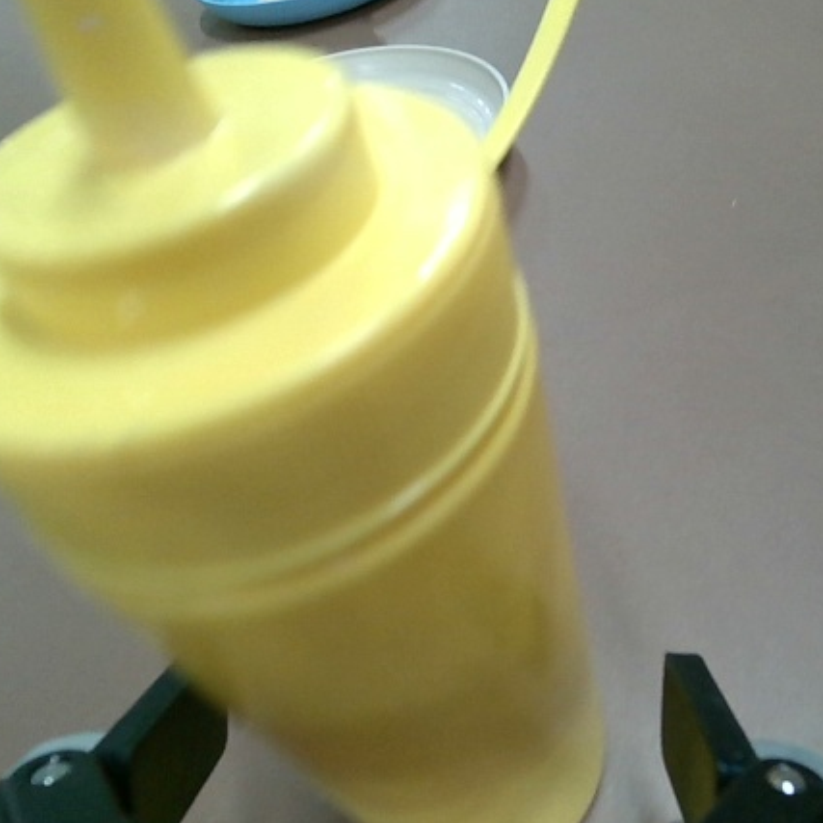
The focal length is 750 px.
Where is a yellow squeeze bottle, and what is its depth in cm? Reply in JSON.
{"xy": [218, 326], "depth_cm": 6.2}
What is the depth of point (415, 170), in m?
0.073
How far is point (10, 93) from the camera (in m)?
0.579
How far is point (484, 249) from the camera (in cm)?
7.0
